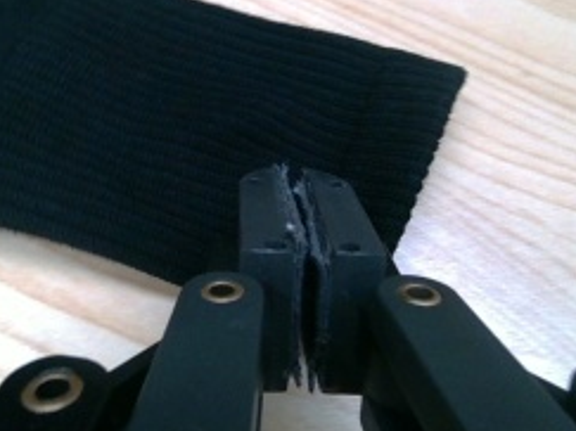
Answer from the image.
depth reading for the surface at (x=200, y=351) ... 5.9 cm
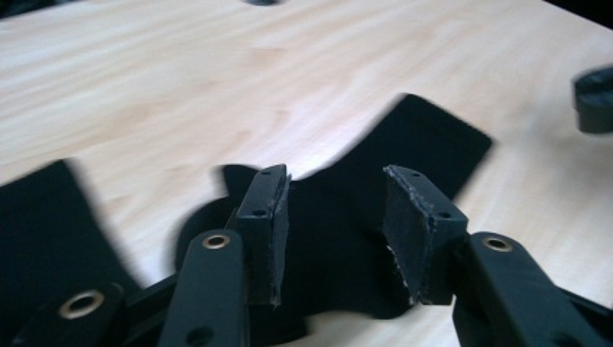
depth reading for the surface at (x=583, y=155) ... 21.9 cm
